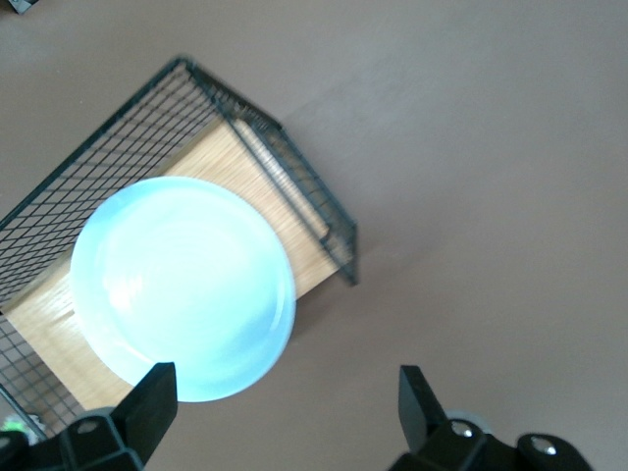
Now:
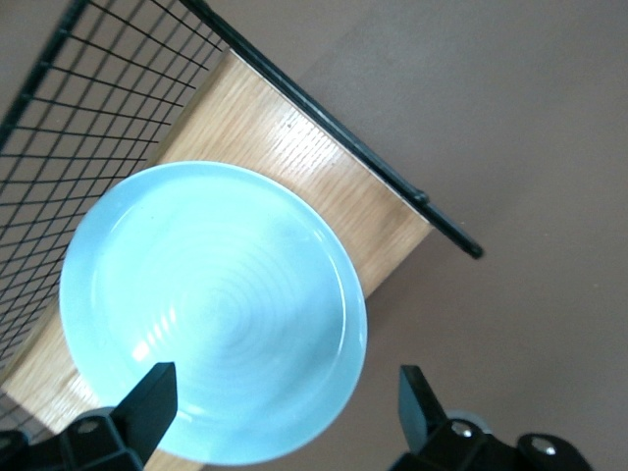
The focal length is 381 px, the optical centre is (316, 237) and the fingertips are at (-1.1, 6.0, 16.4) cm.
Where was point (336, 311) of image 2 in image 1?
[275, 303]
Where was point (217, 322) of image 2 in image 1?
[186, 294]
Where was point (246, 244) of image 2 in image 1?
[218, 242]
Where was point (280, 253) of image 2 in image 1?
[242, 254]
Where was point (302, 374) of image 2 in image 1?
[243, 344]
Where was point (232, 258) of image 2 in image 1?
[205, 250]
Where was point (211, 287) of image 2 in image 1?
[186, 267]
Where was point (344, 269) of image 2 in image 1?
[285, 275]
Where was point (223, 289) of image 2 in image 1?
[194, 270]
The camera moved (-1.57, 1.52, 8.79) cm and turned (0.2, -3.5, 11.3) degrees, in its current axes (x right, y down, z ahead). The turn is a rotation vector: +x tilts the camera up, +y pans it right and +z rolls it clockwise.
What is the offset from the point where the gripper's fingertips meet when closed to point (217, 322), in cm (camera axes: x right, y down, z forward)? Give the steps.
Same point in image 1: (186, 294)
Lens distortion: small
Without the rotation = (186, 294) rotated by (-0.2, 3.5, -11.3) degrees = (225, 316)
Shift in x = 225 - 217 = 8 px, too small to triangulate
Estimated depth ≈ 23.5 cm
Right of the camera = (x - centre x) · depth / focal length = (217 - 316) · 23.5 / 381 = -6.1 cm
Down from the camera = (y - centre y) · depth / focal length = (322 - 237) · 23.5 / 381 = 5.2 cm
From the fingertips = (right, down, depth) - fingertips = (-6.1, 5.2, 23.5) - (-1.1, 6.0, 16.4) = (-5.0, -0.8, 7.1) cm
Between the fingers? no
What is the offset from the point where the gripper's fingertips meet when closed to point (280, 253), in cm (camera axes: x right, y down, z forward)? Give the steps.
Same point in image 1: (242, 254)
Lens distortion: small
Without the rotation = (242, 254) rotated by (-0.2, 3.5, -11.3) degrees = (271, 267)
Shift in y = 267 - 253 = 14 px
Pixels from centre = 267 - 237 = 30 px
Depth = (focal length · move down - pixels from centre · move ahead) / shift = (381 · 1.52 - 30 · 8.79) / 14 = (579.12 - 263.7) / 14 = 315.42 / 14 = 22.5 cm
Right of the camera = (x - centre x) · depth / focal length = (280 - 316) · 22.5 / 381 = -2.1 cm
Down from the camera = (y - centre y) · depth / focal length = (253 - 237) · 22.5 / 381 = 0.9 cm
From the fingertips = (right, down, depth) - fingertips = (-2.1, 0.9, 22.5) - (-1.1, 6.0, 16.4) = (-1.0, -5.1, 6.1) cm
Between the fingers? no
